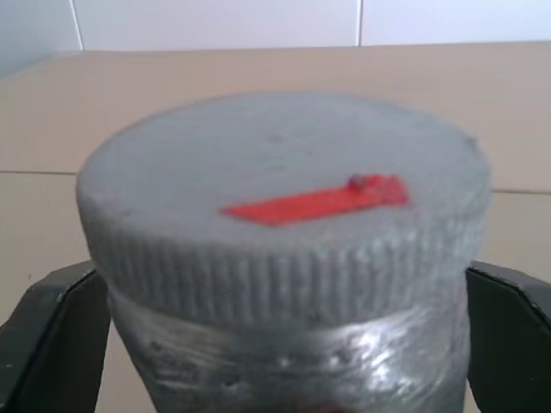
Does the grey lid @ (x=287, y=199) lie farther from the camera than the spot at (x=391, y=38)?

no

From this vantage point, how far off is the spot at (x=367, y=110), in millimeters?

Looks like 76 millimeters.

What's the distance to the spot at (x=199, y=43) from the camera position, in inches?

Its depth is about 26 inches.

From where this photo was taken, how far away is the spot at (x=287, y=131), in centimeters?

The depth is 7 centimeters.

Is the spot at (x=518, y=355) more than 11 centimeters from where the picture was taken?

no

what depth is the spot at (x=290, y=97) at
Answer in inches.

The spot at (x=290, y=97) sits about 3 inches away.

